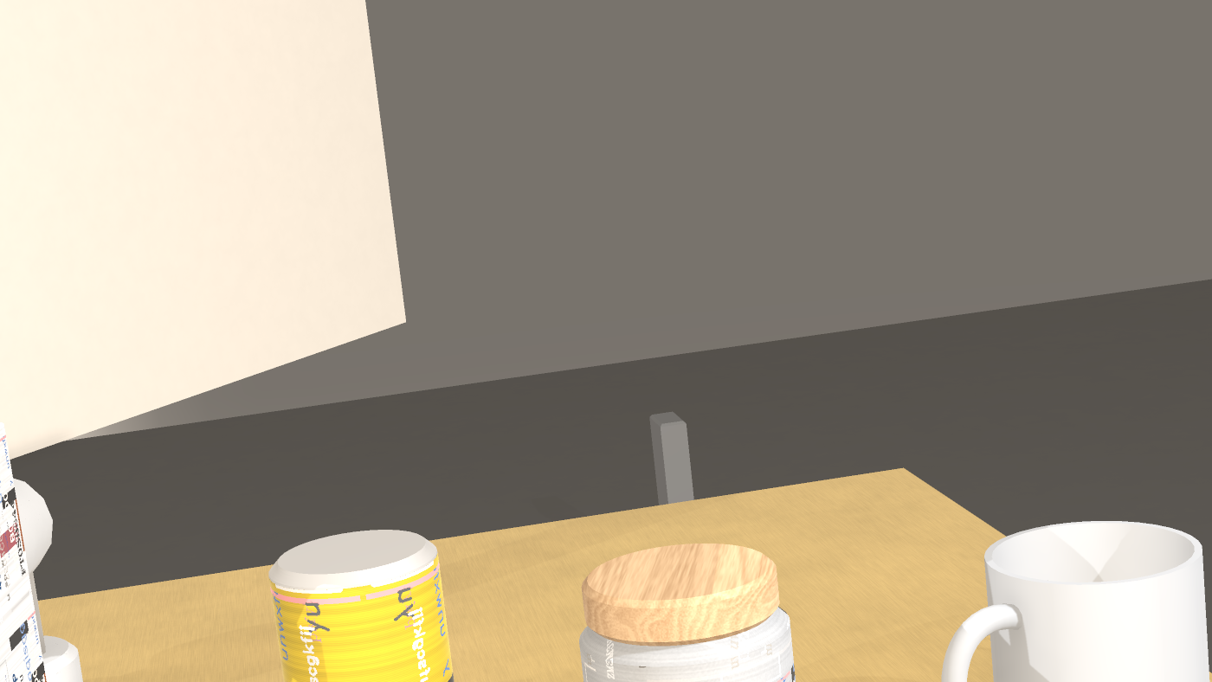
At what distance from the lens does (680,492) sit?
10.358ft

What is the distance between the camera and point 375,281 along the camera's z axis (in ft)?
20.02

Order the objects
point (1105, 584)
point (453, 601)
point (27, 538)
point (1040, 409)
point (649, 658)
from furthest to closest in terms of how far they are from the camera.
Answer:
1. point (1040, 409)
2. point (453, 601)
3. point (27, 538)
4. point (1105, 584)
5. point (649, 658)

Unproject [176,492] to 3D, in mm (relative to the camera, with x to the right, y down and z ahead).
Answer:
(-928, 328, 4288)

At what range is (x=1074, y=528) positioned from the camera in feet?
2.73

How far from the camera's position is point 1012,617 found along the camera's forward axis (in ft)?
2.53

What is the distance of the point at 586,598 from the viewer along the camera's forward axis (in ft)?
2.09

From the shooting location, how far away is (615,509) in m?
3.77

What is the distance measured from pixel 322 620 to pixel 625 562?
0.15 metres

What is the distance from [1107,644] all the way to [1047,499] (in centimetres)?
282.8

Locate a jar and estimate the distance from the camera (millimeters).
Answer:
[686,617], 616 millimeters

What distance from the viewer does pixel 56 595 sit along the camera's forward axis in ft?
11.79

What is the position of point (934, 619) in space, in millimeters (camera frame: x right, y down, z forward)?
(164, 139, 993)

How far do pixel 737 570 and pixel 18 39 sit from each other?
453.4 centimetres

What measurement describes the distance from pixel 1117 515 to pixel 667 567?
9.406ft

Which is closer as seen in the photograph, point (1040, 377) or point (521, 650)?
point (521, 650)

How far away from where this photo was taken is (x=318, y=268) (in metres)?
5.86
